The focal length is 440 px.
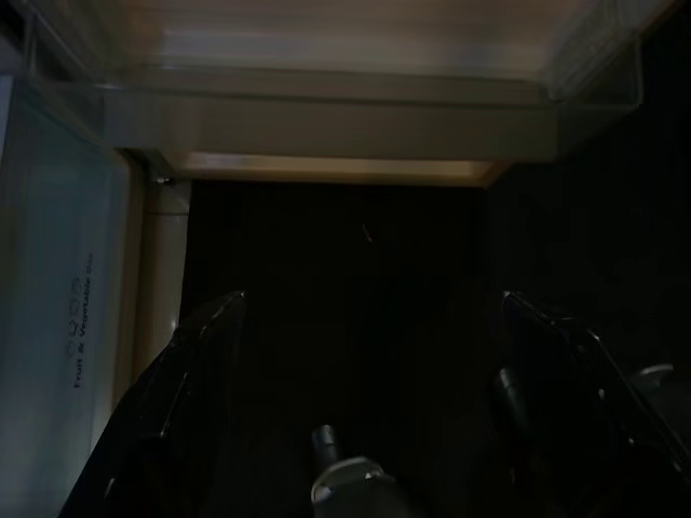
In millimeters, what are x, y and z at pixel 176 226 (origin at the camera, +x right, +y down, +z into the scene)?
(-243, -43, 610)

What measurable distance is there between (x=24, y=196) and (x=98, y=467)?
1.301ft

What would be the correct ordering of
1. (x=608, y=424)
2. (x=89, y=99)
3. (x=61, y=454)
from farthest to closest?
(x=61, y=454), (x=89, y=99), (x=608, y=424)

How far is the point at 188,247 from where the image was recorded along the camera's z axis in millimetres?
632

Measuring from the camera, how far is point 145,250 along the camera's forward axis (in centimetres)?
58.8

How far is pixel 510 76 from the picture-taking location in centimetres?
37.8

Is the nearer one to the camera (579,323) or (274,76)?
(579,323)

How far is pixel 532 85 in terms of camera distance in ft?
1.251

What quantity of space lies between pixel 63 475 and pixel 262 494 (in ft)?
0.853

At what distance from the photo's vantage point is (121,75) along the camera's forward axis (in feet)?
1.134

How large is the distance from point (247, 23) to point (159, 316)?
39.0cm

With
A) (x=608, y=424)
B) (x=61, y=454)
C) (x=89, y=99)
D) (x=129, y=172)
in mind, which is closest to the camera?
(x=608, y=424)

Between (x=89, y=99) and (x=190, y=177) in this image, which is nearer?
(x=89, y=99)

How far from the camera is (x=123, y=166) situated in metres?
0.532

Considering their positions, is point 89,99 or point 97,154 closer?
point 89,99

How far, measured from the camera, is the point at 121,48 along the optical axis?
1.097 ft

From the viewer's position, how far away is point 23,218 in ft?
1.203

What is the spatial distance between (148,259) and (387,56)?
41.6cm

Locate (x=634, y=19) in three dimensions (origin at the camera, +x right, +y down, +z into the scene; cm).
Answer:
(18.9, -15.8, 29.1)

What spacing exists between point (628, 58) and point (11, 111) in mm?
466

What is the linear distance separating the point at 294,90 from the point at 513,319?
0.981ft

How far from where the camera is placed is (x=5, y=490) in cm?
36.3

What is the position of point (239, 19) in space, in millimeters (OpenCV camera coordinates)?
(-84, -178, 327)
